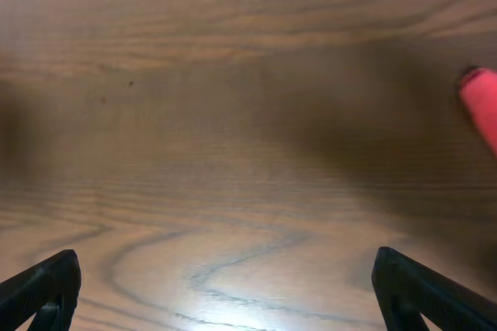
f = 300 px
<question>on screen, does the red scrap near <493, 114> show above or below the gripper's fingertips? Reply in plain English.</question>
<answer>The red scrap near <493, 114> appears above the gripper's fingertips in the picture.</answer>
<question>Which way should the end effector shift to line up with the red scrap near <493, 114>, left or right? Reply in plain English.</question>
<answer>Right!</answer>
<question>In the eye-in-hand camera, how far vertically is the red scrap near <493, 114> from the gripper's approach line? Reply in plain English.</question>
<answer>Estimate: 1.0 centimeters up.</answer>
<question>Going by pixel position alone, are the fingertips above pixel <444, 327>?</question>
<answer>Yes.</answer>
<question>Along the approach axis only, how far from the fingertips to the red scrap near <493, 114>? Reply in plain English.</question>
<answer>It's 16.1 centimeters.</answer>
